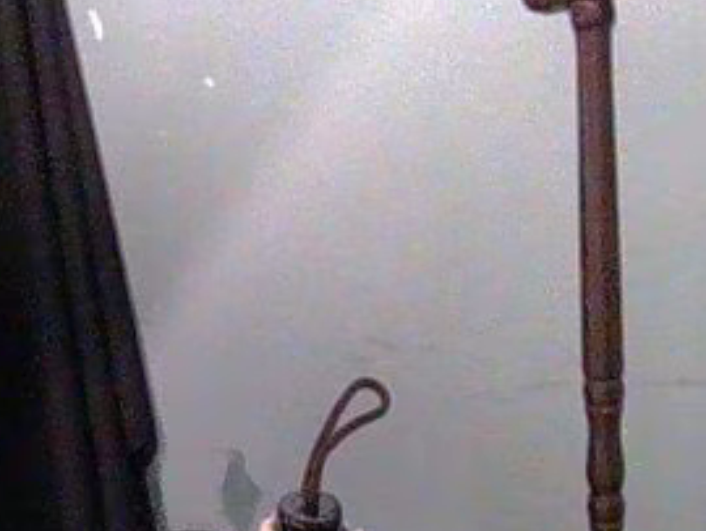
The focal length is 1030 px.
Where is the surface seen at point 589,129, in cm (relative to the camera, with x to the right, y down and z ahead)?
(7.4, -4.2, 34.2)

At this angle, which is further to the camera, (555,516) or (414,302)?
(414,302)

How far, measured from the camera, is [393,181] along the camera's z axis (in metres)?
0.629

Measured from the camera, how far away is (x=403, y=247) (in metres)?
0.628

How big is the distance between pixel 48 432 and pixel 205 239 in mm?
265

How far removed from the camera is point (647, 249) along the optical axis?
0.489 m

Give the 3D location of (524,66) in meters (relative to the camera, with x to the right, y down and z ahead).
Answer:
(0.083, -0.096, 0.536)

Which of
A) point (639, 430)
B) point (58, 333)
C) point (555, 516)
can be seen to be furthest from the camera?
point (58, 333)

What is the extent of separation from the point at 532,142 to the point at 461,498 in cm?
21.4

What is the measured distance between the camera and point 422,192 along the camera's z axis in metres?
0.608

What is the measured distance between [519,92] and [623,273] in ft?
0.354

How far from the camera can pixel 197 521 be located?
0.912 meters

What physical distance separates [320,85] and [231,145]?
119 millimetres

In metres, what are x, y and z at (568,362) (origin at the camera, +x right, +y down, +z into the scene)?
(0.109, 0.050, 0.535)

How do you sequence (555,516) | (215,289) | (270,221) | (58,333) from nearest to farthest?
(555,516) < (270,221) < (215,289) < (58,333)

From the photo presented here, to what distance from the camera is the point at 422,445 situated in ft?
2.088

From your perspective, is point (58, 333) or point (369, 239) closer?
point (369, 239)

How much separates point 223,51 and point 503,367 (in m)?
0.330

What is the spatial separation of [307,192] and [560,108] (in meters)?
0.223

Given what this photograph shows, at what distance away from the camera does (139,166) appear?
0.890 metres

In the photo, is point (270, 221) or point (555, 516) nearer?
point (555, 516)

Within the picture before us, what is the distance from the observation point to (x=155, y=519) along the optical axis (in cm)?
98.1

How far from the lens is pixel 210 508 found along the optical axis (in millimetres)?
888
